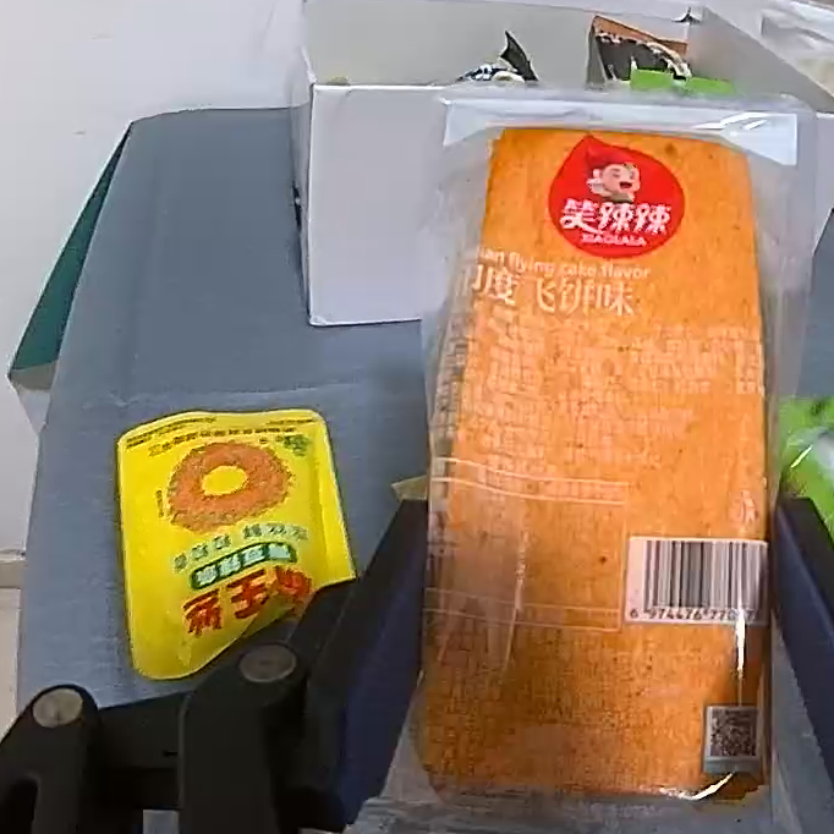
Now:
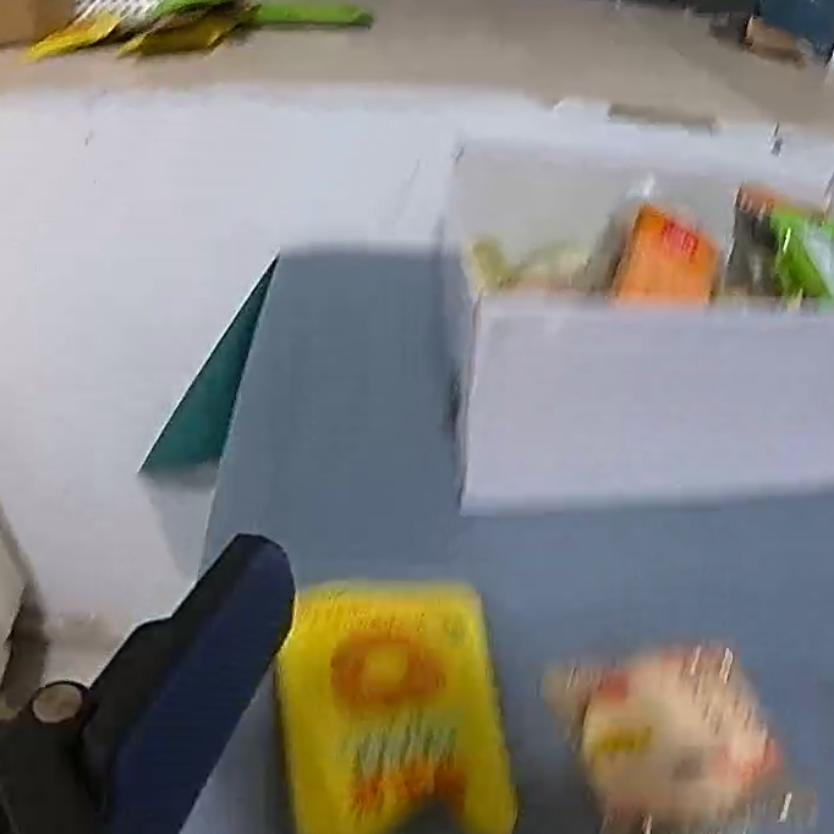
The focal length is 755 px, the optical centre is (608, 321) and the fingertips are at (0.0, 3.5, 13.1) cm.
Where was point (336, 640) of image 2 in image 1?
[174, 461]
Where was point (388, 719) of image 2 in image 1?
[225, 532]
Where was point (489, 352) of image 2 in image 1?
[324, 136]
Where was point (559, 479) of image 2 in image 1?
[406, 286]
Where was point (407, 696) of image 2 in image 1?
[246, 508]
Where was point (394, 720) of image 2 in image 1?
[232, 533]
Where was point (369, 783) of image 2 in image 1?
[206, 598]
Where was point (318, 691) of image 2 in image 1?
[154, 513]
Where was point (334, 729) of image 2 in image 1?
[170, 548]
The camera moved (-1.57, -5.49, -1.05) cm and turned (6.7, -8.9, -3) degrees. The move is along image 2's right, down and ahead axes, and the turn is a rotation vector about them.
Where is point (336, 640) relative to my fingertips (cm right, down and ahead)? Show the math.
Same point in image 1: (174, 461)
Lens distortion: too large to triangulate
Depth ≈ 26.9 cm
Right of the camera ≈ -10.9 cm
Down from the camera ≈ 12.8 cm
Offset = (right, down, depth) − fingertips = (-10.9, 12.8, 26.9) − (0.0, 3.5, 13.1) = (-10.9, 9.3, 13.8) cm
Would the fingertips close on that exact spot? no
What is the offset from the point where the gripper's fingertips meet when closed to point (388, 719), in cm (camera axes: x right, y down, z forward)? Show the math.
Same point in image 1: (225, 532)
Lens distortion: too large to triangulate
Depth ≈ 23.8 cm
Right of the camera ≈ -8.0 cm
Down from the camera ≈ 14.5 cm
Offset = (right, down, depth) − fingertips = (-8.0, 14.5, 23.8) − (0.0, 3.5, 13.1) = (-8.0, 11.0, 10.7) cm
Would the fingertips close on that exact spot? no
